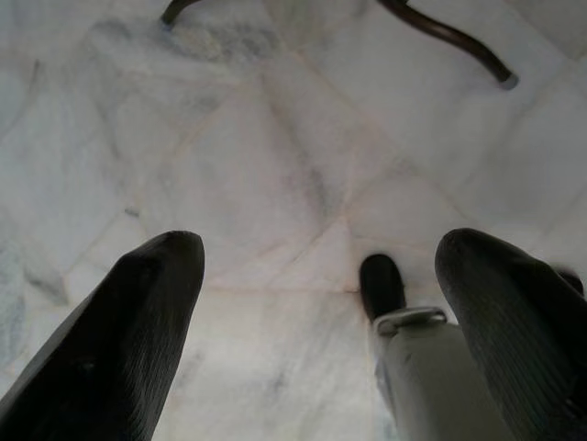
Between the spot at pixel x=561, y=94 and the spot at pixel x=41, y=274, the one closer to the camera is the spot at pixel x=561, y=94.
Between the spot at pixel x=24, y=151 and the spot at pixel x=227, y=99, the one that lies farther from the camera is the spot at pixel x=24, y=151.
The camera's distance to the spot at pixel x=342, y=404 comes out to 65 cm.
